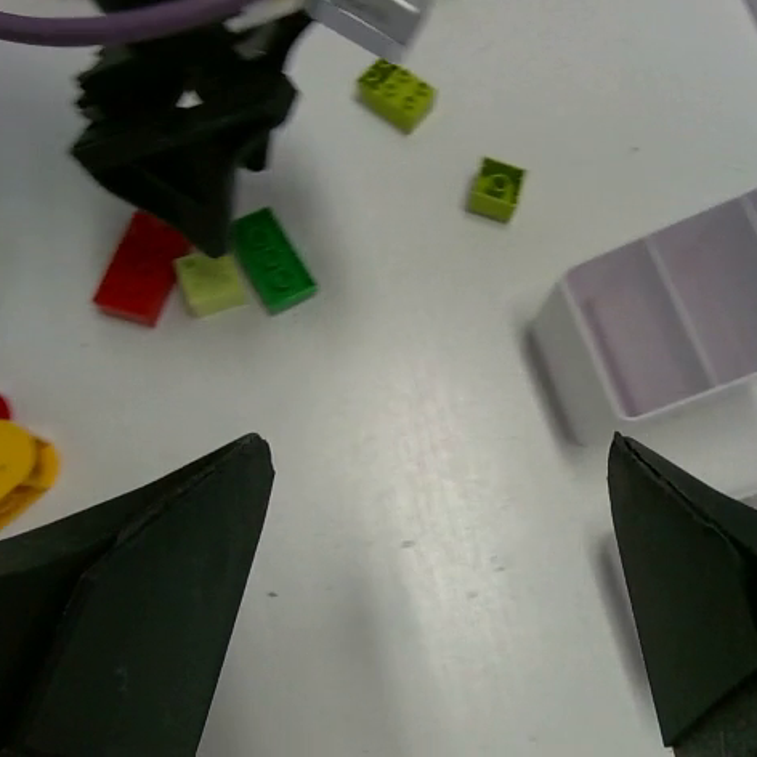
Operator: Which of right or left would make the claim 'the lime eight-stud brick at 392,92 isn't on the gripper's ___' the truth, judging by the camera view?
Robot: right
Operator: From the camera's view, can you rule out the lime eight-stud brick at 392,92 being to the left of the small lime brick at 210,283?
Robot: yes
Operator: In the camera's view, which direction should the gripper travel to get farther from the small lime brick at 210,283, right or left?
Robot: right
